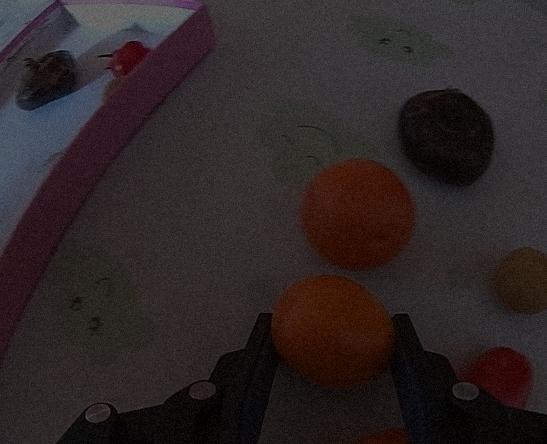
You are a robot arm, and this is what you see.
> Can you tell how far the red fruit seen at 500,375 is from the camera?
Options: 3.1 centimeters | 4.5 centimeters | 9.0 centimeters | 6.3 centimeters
9.0 centimeters
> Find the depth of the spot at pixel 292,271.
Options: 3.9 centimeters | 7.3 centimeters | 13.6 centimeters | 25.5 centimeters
13.6 centimeters
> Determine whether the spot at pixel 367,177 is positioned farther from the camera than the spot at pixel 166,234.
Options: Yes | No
No
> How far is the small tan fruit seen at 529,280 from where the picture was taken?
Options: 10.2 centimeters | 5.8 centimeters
10.2 centimeters
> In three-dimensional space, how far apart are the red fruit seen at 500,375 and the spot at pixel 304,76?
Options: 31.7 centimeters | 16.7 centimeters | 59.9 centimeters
16.7 centimeters
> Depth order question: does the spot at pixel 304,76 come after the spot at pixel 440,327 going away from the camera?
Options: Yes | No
Yes
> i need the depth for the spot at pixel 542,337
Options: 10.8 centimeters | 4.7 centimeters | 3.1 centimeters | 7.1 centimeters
10.8 centimeters
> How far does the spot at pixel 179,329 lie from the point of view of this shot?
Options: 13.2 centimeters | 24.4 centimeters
13.2 centimeters
